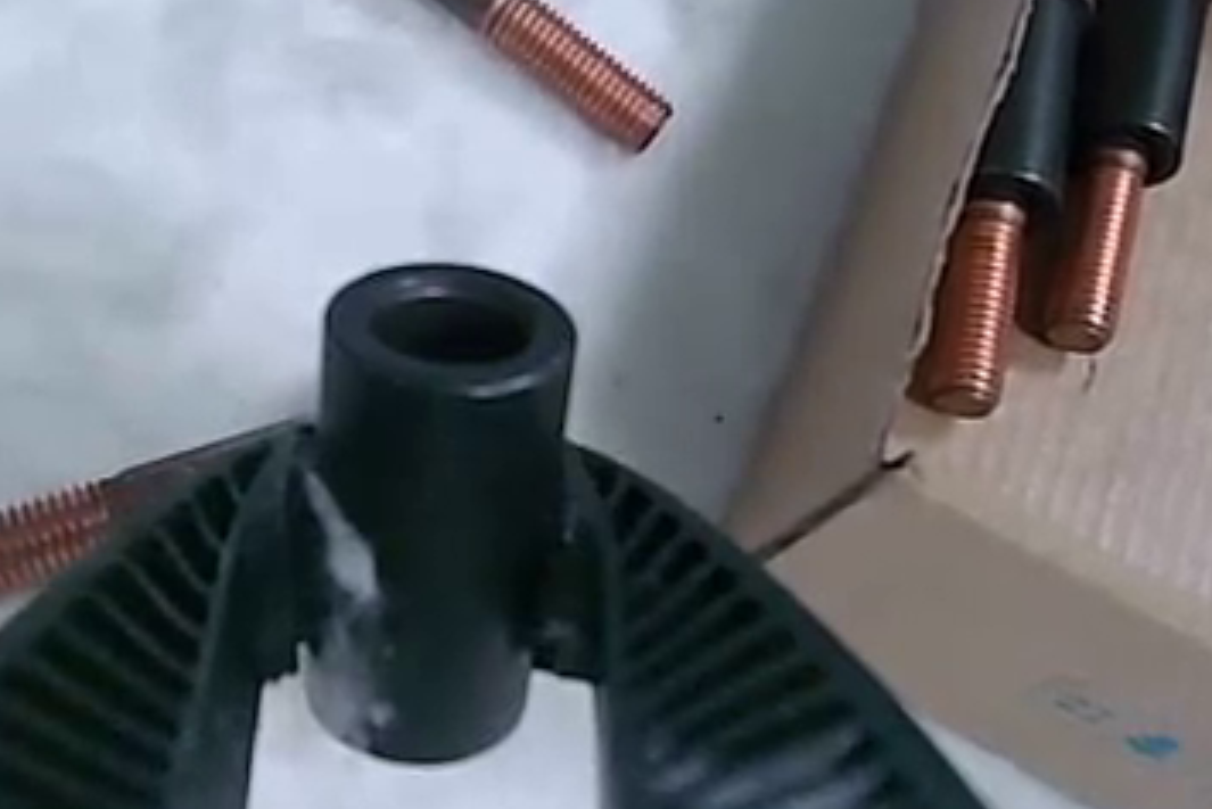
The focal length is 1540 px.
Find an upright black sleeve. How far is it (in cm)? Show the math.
Location: (431, 616)
Edges: (438, 264), (438, 762)
Apparent size = 762 - 264 = 498 px
Actual size ≈ 4.2 cm
Distance = focal length · actual size / apparent size = 1540 · 4.2 / 498 = 13.0 cm
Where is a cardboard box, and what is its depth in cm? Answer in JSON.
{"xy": [896, 226], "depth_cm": 19.4}
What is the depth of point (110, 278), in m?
0.197
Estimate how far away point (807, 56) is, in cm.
23.7
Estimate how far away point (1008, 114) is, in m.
0.219
